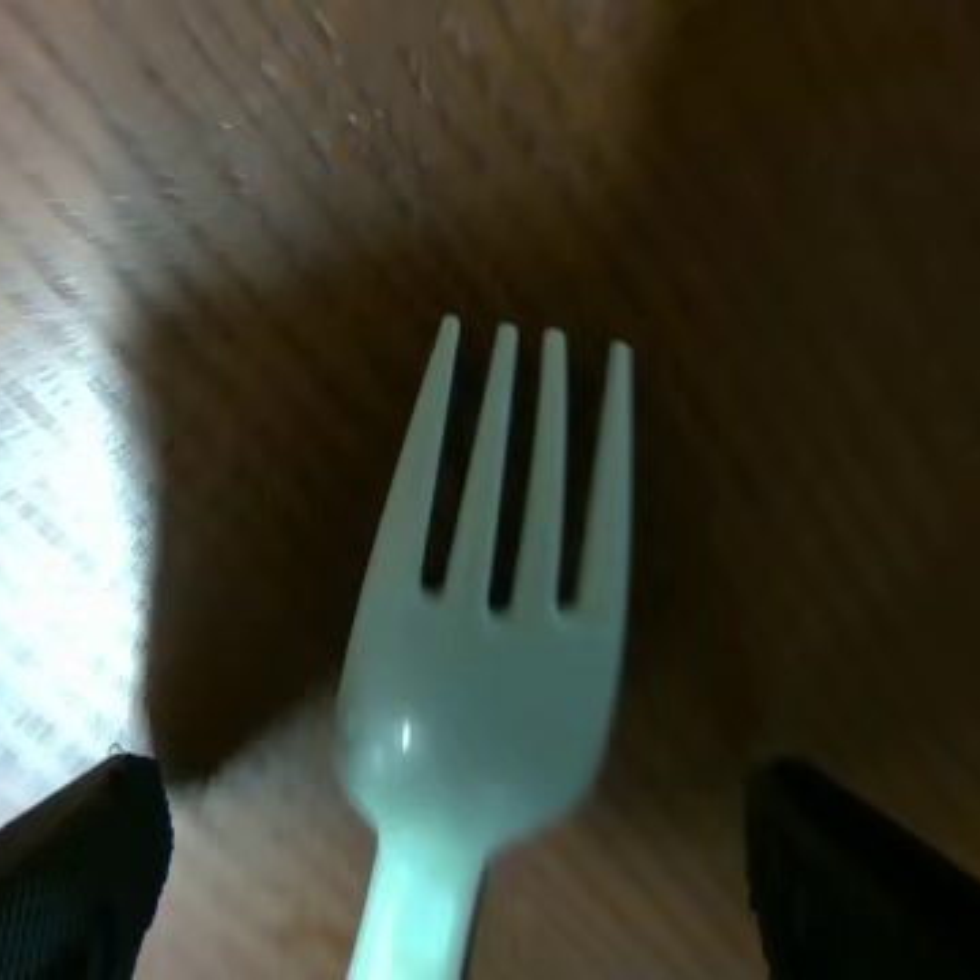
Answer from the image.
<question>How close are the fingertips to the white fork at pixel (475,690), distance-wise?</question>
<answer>Around 2.0 centimeters to the white fork at pixel (475,690).</answer>
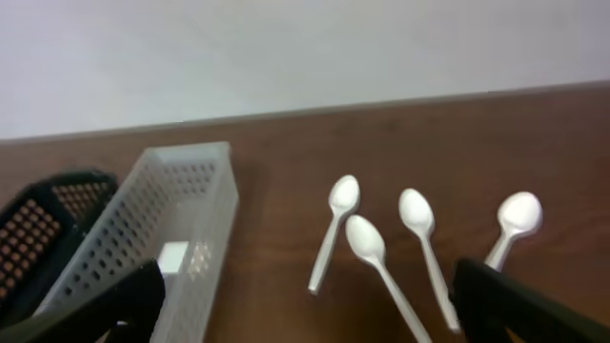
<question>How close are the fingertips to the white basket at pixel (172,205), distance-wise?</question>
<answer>Around 40.0 centimeters to the white basket at pixel (172,205).</answer>
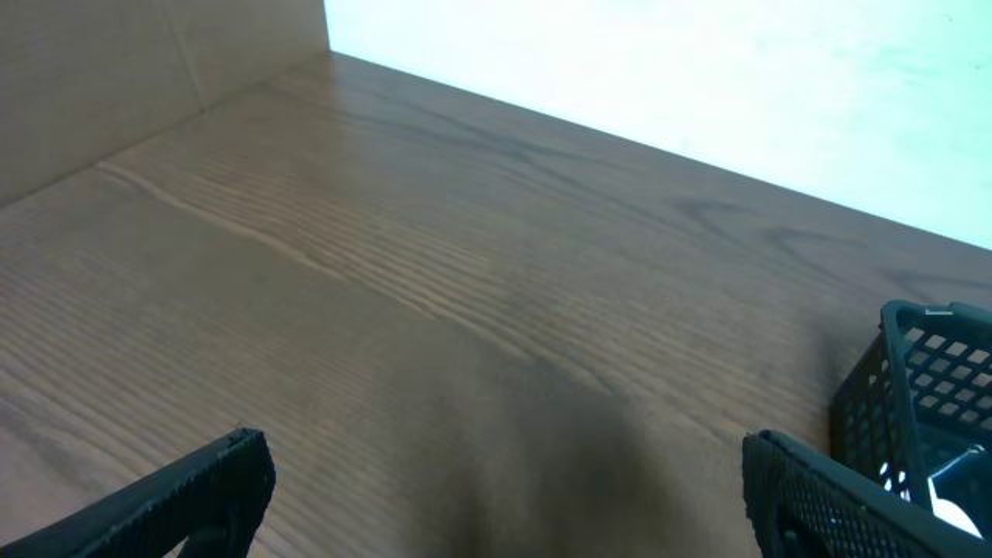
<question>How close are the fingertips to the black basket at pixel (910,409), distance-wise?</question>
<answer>Around 27.4 centimeters to the black basket at pixel (910,409).</answer>
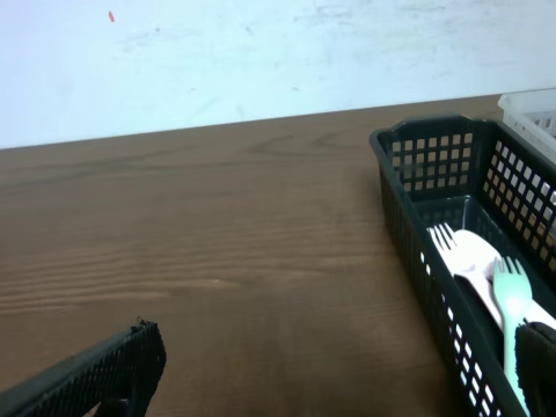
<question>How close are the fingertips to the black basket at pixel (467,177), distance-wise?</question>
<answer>Around 33.2 centimeters to the black basket at pixel (467,177).</answer>
